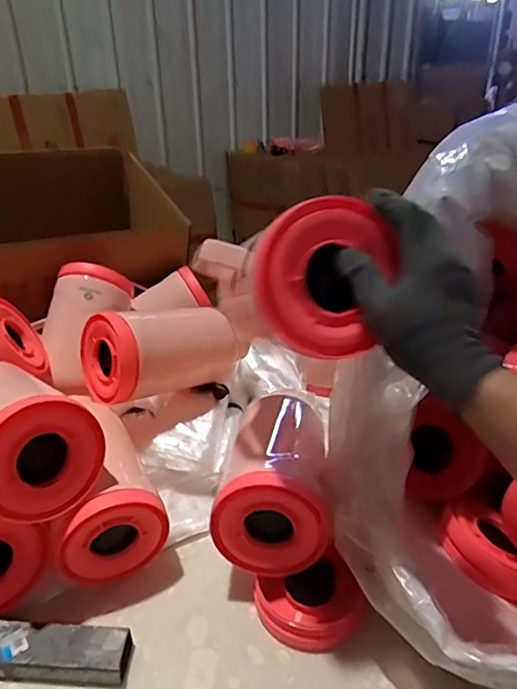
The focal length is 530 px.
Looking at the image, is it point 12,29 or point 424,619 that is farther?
point 12,29

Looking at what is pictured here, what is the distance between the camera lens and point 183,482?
767mm

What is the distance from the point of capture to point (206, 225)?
246.2cm

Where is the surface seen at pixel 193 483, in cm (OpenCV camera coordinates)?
(-9.5, 20.3, 77.1)

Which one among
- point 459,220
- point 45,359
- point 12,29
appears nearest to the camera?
point 459,220

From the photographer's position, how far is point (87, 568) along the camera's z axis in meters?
0.607

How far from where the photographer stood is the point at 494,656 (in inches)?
18.02

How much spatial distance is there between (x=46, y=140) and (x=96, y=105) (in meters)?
0.339

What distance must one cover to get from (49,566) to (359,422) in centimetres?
40.1

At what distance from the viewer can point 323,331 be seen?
0.431m

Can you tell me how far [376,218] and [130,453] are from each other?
1.509ft

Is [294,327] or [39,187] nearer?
[294,327]

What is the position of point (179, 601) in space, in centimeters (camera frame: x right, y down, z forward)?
(-9.6, 31.1, 63.8)

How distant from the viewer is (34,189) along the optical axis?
1.246 meters

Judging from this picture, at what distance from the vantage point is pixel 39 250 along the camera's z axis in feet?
3.187

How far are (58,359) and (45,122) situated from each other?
69.72 inches

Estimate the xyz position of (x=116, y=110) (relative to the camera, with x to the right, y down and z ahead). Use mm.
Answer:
(-673, -1107, 2494)

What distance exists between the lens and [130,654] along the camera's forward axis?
56.8cm

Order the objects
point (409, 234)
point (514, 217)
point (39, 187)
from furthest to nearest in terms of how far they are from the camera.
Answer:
point (39, 187) > point (514, 217) > point (409, 234)

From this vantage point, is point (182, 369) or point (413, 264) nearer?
point (413, 264)

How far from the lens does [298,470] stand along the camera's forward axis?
63.1cm

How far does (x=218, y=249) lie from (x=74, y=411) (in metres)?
0.230

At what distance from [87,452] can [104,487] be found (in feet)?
0.205
